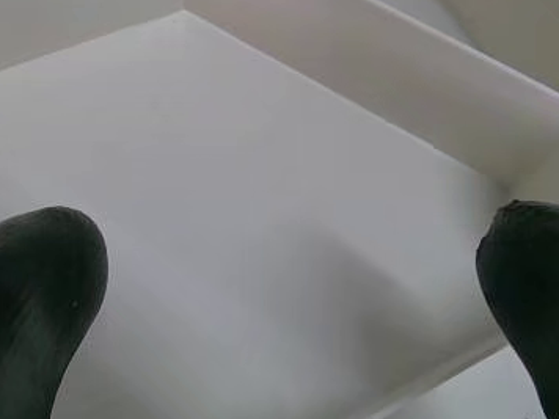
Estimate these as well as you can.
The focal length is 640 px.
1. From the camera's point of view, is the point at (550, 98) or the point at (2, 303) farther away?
point at (550, 98)
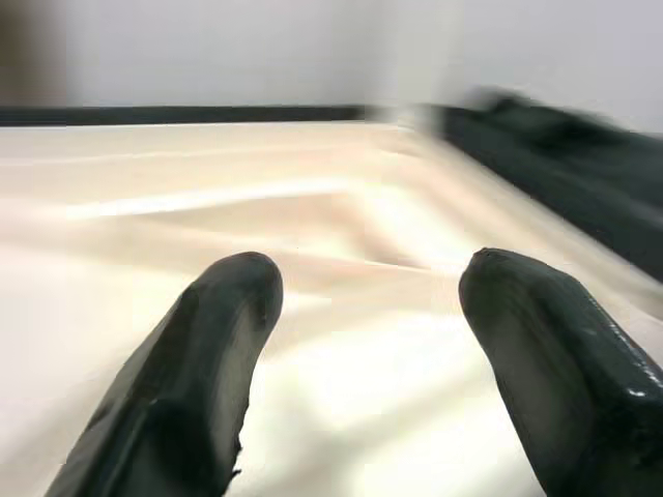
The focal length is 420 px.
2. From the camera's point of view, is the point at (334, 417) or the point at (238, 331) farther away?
point at (334, 417)
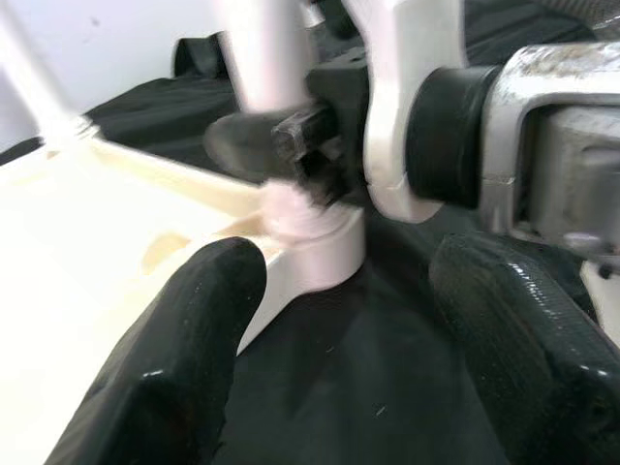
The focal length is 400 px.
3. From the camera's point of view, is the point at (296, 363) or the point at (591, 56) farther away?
point at (296, 363)
